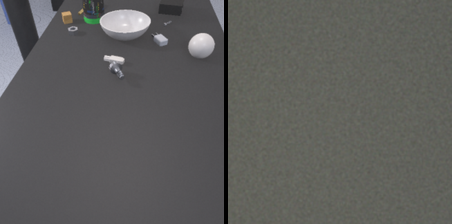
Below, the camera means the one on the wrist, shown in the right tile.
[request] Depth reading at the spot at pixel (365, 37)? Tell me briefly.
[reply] 0.262 m from the camera.
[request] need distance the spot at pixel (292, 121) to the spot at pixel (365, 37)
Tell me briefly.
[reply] Around 0.048 m, point to point.
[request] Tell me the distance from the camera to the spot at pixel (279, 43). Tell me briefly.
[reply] 0.259 m.
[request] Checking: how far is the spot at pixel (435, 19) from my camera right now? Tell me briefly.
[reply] 0.265 m or so.
